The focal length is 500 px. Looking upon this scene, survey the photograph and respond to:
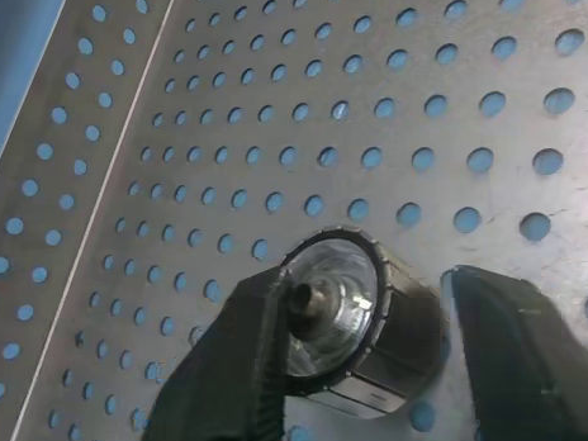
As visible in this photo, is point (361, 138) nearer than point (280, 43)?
Yes

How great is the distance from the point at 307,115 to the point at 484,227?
6.9 cm

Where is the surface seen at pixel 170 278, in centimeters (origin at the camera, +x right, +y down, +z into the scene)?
(-4.1, 1.9, 16.6)

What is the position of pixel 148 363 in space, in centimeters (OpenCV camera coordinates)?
(-4.6, 4.5, 15.9)

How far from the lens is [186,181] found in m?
0.18

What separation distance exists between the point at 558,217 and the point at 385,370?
4.9cm

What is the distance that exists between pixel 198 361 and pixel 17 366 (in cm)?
14.9

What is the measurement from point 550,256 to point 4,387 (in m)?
0.19

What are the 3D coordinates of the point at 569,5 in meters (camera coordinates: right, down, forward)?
(0.066, -0.052, 0.117)

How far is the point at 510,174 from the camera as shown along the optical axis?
11.2 cm

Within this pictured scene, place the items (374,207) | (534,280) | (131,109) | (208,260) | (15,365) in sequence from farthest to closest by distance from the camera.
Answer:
(131,109), (15,365), (208,260), (374,207), (534,280)

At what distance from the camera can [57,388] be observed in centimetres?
18.0

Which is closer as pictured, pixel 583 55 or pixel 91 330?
pixel 583 55

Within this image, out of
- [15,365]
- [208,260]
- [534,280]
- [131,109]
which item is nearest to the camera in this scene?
[534,280]

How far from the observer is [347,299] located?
4.06 inches

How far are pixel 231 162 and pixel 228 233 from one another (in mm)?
26

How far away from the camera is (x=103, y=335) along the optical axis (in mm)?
176

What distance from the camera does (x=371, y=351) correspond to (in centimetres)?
9.7

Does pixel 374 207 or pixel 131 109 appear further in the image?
pixel 131 109

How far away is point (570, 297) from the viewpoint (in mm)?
95

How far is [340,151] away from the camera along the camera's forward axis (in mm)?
143

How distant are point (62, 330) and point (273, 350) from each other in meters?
0.14

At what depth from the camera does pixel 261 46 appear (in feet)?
0.59
